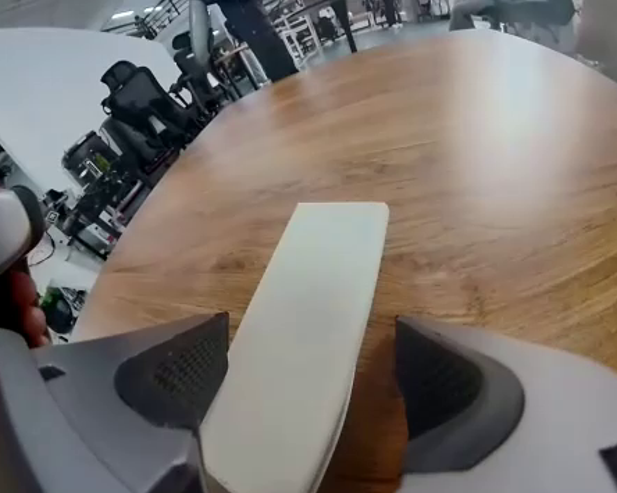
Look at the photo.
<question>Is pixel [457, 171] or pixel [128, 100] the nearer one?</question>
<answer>pixel [457, 171]</answer>
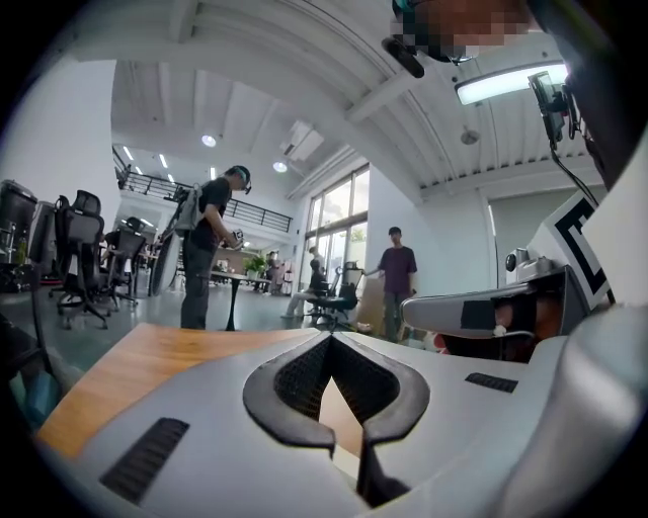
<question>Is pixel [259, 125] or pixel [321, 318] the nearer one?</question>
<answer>pixel [321, 318]</answer>
